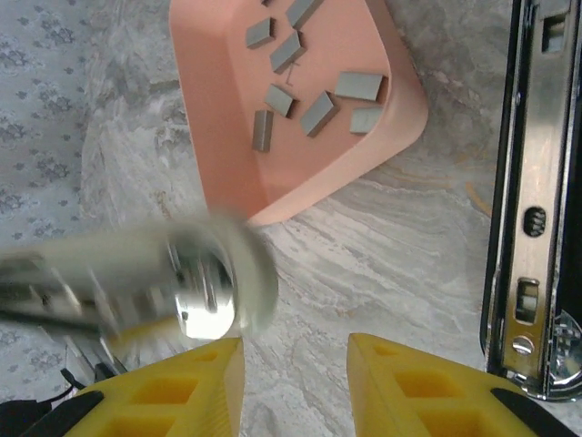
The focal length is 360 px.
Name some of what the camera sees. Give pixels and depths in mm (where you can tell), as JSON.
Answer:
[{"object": "salmon tray", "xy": [223, 137], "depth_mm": 234}, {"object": "stapler", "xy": [536, 200], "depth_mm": 104}, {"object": "staples", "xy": [318, 112], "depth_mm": 194}, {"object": "blurred pale cylinder", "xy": [195, 282]}]

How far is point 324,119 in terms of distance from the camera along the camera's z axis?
19.3 cm

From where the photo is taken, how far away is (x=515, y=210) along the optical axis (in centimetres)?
10.9

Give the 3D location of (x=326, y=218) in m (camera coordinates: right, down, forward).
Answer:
(0.019, 0.000, 0.200)

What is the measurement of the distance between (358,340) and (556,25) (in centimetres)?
10.5

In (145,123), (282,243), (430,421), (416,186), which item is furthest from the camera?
(145,123)

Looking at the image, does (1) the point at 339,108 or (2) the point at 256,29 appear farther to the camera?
(2) the point at 256,29

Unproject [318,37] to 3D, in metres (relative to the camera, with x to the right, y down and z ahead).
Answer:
(0.015, -0.103, 0.201)

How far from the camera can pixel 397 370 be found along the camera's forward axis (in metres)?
0.07

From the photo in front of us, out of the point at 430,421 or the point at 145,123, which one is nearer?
the point at 430,421

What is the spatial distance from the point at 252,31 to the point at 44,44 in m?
0.55

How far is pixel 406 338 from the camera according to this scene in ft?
0.54

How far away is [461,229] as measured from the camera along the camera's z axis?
0.15 m

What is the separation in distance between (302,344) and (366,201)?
9.6cm

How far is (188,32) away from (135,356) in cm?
35.0

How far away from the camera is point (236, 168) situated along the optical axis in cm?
23.0

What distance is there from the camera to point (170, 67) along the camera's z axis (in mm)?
346

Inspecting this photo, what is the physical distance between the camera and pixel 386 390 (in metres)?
0.06
